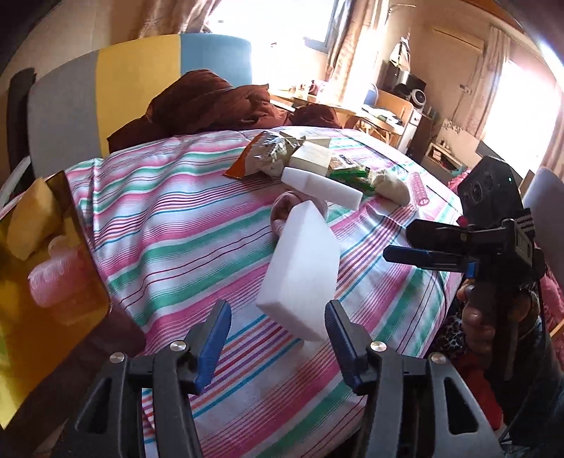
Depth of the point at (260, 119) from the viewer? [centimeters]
Roughly 46.0 centimeters from the viewpoint.

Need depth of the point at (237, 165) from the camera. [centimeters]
Estimated at 30.5 centimeters.

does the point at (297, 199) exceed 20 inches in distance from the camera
No.

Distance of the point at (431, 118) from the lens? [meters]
Close to 1.835 meters.

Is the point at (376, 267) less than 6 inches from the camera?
No.

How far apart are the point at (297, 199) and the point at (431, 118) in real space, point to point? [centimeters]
Roughly 295.2 centimeters.

